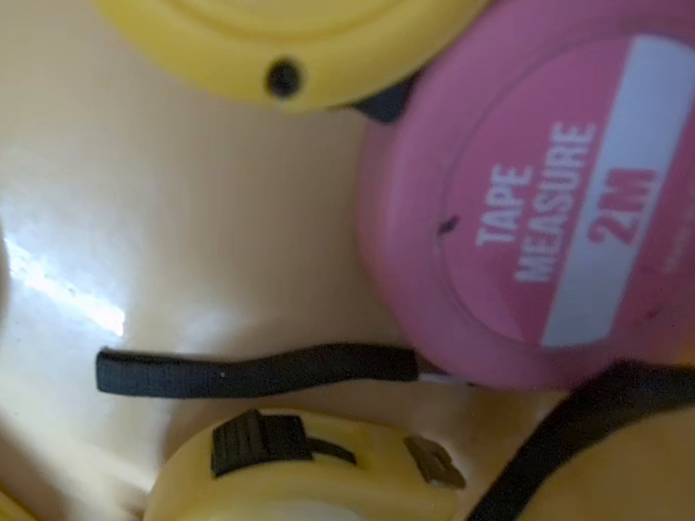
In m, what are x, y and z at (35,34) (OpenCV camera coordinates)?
(-0.050, -0.034, 0.075)

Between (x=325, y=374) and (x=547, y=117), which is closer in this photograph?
(x=547, y=117)

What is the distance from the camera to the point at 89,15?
7.6 cm

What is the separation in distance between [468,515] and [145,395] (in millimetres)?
82

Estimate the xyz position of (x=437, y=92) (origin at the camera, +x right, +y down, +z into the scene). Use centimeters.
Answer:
(1.2, -2.2, 7.8)

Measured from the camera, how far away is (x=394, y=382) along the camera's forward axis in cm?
11.2

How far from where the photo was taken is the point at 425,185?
8.3 cm

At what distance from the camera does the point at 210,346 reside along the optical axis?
10.0cm

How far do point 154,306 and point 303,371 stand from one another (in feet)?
0.110

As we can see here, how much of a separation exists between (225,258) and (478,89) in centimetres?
5.0

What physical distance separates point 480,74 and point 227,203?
45mm

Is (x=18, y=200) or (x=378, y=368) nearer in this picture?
(x=18, y=200)

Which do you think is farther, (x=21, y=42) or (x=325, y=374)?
(x=325, y=374)

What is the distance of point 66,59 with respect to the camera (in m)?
0.077

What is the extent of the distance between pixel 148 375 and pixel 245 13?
68mm

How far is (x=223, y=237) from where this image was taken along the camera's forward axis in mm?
93

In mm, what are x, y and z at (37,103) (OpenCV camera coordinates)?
(-52, -25, 78)

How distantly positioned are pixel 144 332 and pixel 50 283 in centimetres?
2.1

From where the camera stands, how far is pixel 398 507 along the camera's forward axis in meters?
0.100

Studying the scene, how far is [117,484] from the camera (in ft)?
0.357

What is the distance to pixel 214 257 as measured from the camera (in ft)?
0.310
